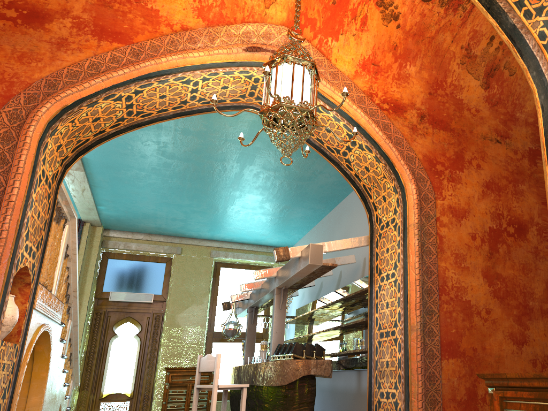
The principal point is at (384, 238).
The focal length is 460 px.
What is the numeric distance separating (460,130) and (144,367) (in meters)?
9.12

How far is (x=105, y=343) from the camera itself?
34.2 ft

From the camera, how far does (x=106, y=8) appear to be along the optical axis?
14.2 ft

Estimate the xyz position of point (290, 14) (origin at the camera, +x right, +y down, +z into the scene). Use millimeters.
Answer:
(-1055, -2432, 4961)

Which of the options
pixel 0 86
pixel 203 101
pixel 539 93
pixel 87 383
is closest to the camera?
pixel 539 93

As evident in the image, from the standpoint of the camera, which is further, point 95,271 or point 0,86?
point 95,271

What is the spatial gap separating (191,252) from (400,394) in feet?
27.6

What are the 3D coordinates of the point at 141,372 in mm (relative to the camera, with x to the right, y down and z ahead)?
(-5577, 3114, 10590)

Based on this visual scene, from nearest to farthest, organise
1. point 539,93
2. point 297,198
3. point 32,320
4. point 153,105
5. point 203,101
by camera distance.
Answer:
point 539,93 → point 32,320 → point 153,105 → point 203,101 → point 297,198

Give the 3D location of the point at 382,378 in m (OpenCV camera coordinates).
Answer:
(0.01, 1.65, 5.38)

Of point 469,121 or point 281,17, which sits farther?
point 469,121

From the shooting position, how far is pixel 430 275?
5178 mm

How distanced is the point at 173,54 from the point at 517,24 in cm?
323

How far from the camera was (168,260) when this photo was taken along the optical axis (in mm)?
11334

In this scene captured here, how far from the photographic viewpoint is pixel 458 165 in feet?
19.1

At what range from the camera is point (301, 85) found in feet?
12.5

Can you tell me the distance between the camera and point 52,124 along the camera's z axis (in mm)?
4039

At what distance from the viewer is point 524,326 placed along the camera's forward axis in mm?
5604

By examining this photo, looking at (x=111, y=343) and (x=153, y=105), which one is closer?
(x=153, y=105)

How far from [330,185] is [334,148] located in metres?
2.56

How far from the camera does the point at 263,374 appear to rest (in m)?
6.22

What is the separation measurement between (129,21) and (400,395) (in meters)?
4.70

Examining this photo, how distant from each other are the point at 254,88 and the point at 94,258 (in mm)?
7215
